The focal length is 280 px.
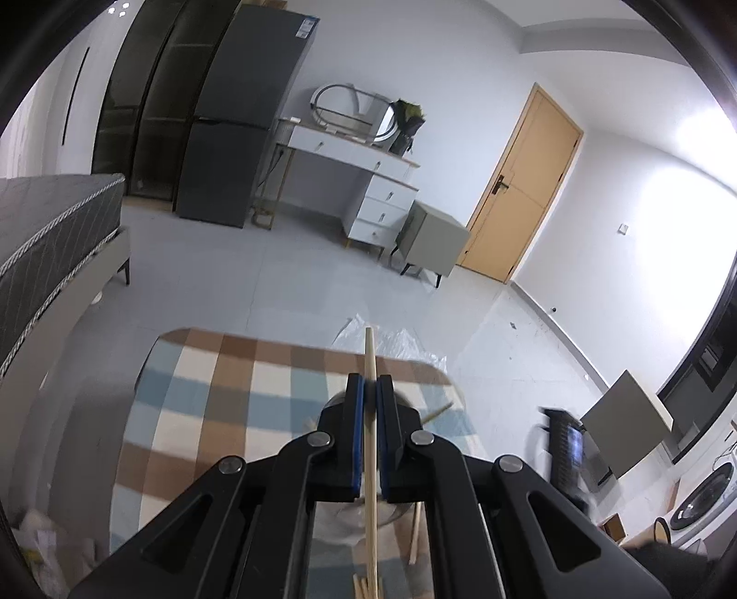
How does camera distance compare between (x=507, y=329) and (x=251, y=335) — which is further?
(x=507, y=329)

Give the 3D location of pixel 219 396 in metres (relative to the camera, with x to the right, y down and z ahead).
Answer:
(-0.211, 0.118, 0.355)

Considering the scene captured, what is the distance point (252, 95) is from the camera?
1.10 m

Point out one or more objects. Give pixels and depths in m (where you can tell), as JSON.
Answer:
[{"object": "spare sticks", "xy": [363, 587]}, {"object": "checked worktop", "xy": [207, 392], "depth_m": 0.351}, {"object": "round holder", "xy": [349, 520], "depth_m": 0.197}]

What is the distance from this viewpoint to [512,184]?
91.90 inches

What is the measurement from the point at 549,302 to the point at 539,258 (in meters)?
0.53

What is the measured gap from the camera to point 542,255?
2.71 meters

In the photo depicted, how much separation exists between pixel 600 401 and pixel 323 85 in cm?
256.6

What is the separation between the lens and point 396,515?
0.712 ft

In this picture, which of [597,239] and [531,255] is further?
[531,255]

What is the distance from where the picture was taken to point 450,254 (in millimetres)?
1874

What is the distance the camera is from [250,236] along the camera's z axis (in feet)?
5.20

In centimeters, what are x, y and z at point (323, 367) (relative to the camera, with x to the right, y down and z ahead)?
(-7.8, 9.3, 48.9)

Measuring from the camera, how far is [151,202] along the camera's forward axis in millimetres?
1364

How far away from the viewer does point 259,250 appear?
4.884ft

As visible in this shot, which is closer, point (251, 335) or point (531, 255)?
point (251, 335)

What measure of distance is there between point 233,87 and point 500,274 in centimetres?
310.8

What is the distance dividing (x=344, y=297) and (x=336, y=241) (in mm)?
751
